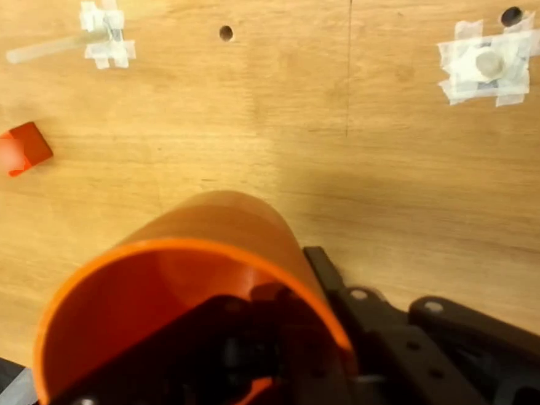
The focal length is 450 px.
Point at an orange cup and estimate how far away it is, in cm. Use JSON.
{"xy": [194, 260], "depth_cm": 18.5}
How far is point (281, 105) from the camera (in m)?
0.304
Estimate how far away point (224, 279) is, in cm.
18.7
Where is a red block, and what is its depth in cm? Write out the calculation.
Location: (19, 146)
Edge pixels: (9, 130), (31, 167)
Size in the image = √((31 - 9)² + (167 - 130)²) = 43 px
Actual size ≈ 3.6 cm
Distance from the camera = focal length · actual size / size in the image = 450 · 3.6 / 43 = 37.7 cm
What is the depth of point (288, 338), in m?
0.100
